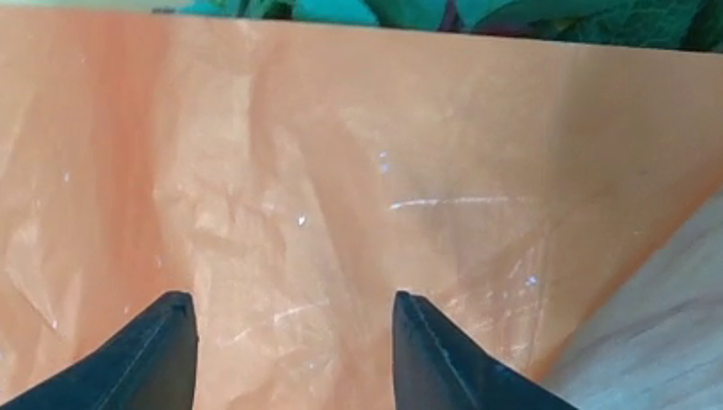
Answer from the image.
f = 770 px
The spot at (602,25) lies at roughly 186 mm from the camera.
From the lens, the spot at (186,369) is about 135 mm away.
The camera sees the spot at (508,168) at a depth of 175 mm.
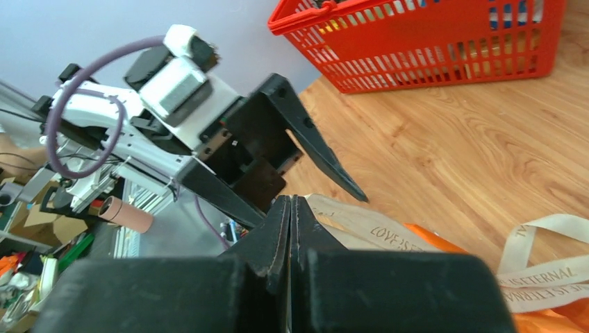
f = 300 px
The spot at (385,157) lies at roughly 546 mm from the camera.
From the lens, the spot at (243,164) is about 266 mm away.
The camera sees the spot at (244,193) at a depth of 270 mm.
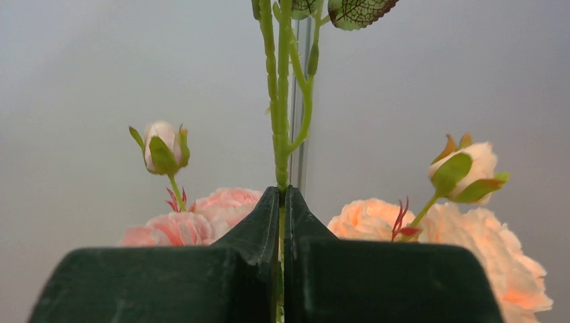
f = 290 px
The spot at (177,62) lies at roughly 472 mm from the camera.
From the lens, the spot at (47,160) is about 448 mm away.
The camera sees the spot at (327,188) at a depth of 515 mm.
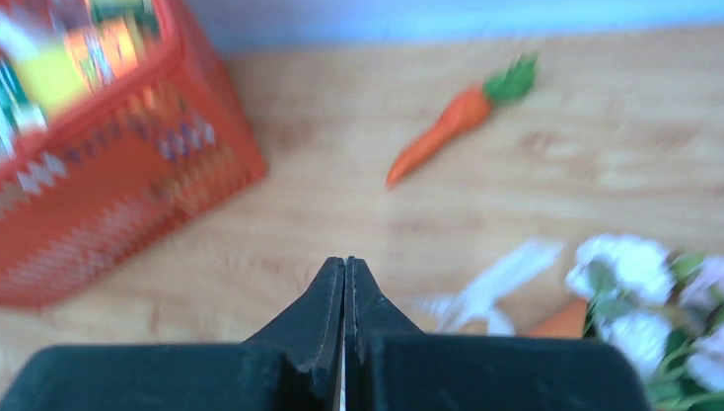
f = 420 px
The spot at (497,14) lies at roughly 531 mm from the camera.
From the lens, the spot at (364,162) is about 513 mm away.
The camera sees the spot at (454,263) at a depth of 432 mm.
